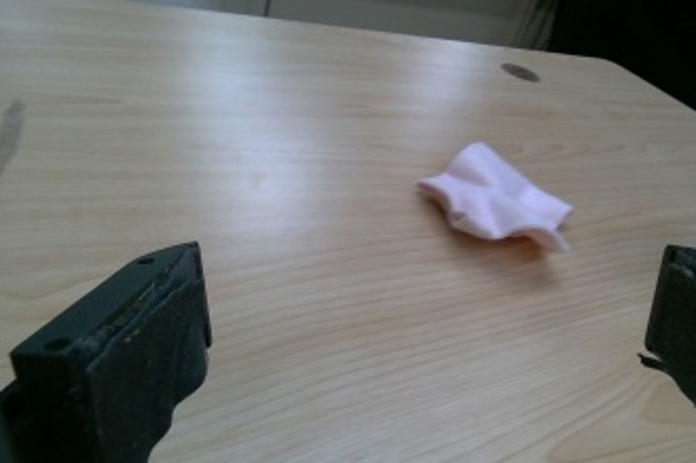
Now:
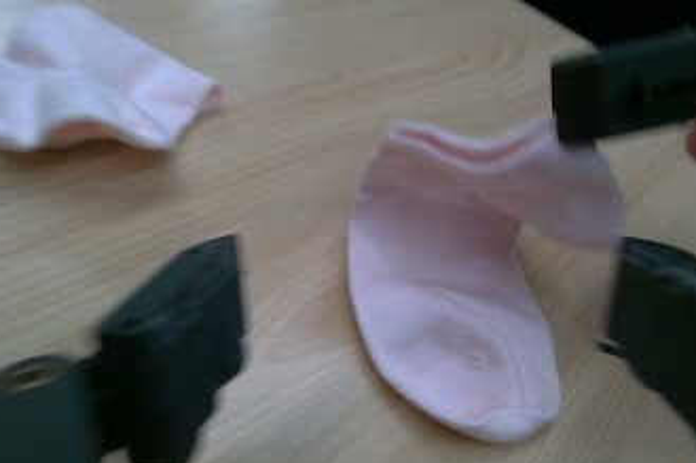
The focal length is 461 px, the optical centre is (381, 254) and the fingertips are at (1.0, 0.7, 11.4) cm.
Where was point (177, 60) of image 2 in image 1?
[537, 186]
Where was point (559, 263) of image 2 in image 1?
out of view
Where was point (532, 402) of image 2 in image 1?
out of view
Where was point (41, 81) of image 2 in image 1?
[488, 196]
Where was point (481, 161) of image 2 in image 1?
out of view
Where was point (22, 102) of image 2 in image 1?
[484, 209]
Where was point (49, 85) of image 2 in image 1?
[496, 200]
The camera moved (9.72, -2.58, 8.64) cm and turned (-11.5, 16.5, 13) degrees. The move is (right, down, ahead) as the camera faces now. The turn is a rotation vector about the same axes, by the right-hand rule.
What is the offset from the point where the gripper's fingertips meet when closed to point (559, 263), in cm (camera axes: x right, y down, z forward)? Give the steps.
In image 1: out of view, so can't triangulate
Estimated depth ≈ 22.2 cm
Right of the camera = (x - centre x) × depth / focal length = (559 - 381) × 22.2 / 461 = 8.6 cm
Down from the camera = (y - centre y) × depth / focal length = (263 - 254) × 22.2 / 461 = 0.4 cm
Offset = (right, down, depth) - fingertips = (8.6, 0.4, 22.2) - (1.0, 0.7, 11.4) = (7.6, -0.3, 10.8) cm
Between the fingers? no
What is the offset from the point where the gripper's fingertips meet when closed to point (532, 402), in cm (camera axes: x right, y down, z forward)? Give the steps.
In image 1: out of view, so can't triangulate
Estimated depth ≈ 16.0 cm
Right of the camera = (x - centre x) × depth / focal length = (532 - 381) × 16.0 / 461 = 5.2 cm
Down from the camera = (y - centre y) × depth / focal length = (402 - 254) × 16.0 / 461 = 5.1 cm
Offset = (right, down, depth) - fingertips = (5.2, 5.1, 16.0) - (1.0, 0.7, 11.4) = (4.2, 4.4, 4.6) cm
Between the fingers? no
